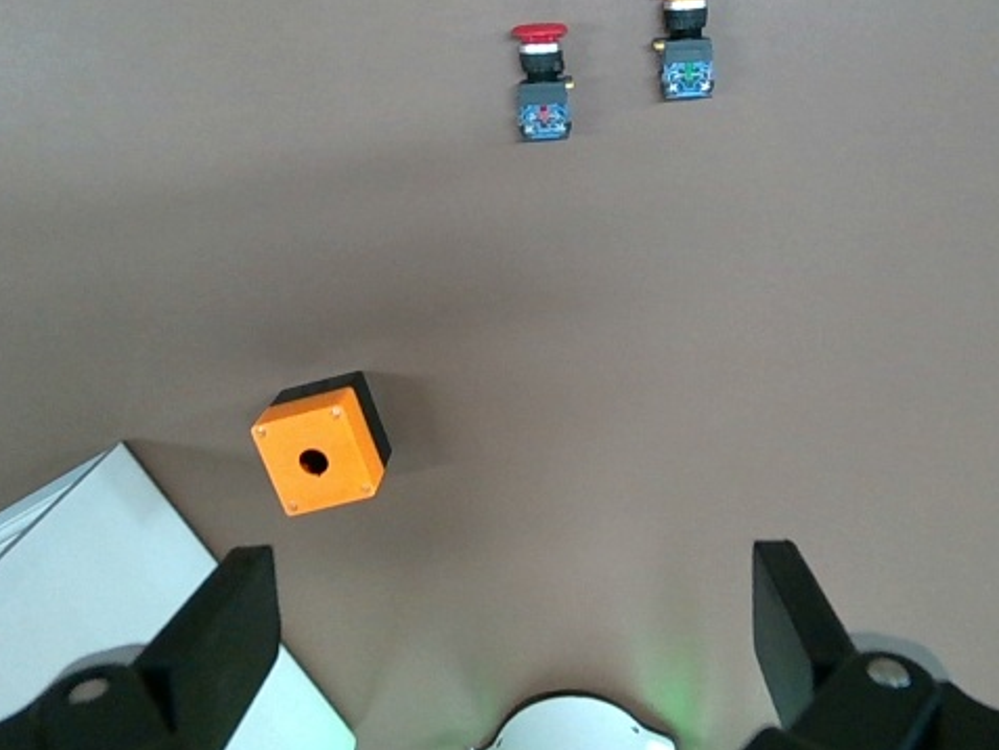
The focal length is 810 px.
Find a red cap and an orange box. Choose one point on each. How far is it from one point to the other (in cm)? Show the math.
Red cap: at (533, 30), depth ≈ 54.0 cm
Orange box: at (323, 447), depth ≈ 58.8 cm
Difference across the image ≈ 32.8 cm
Depth difference = 58.8 − 54.0 = 4.8 cm
Straight-line distance = √(difference across the image² + depth difference²) = √(32.8² + 4.8²) = 33.1 cm
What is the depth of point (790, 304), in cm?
62.1
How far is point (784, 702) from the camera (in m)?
0.128
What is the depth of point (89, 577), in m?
0.555
